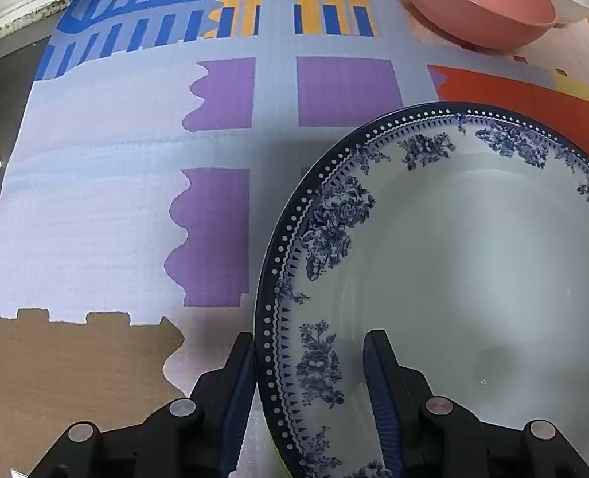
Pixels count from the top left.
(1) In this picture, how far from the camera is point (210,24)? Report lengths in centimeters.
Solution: About 20.7 cm from the camera.
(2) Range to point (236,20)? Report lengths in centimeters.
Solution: Looks like 20.8 cm.
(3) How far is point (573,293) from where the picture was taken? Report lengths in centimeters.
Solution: Depth: 12.1 cm.
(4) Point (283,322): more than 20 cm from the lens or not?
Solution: nope
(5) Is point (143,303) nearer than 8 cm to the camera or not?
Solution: nope
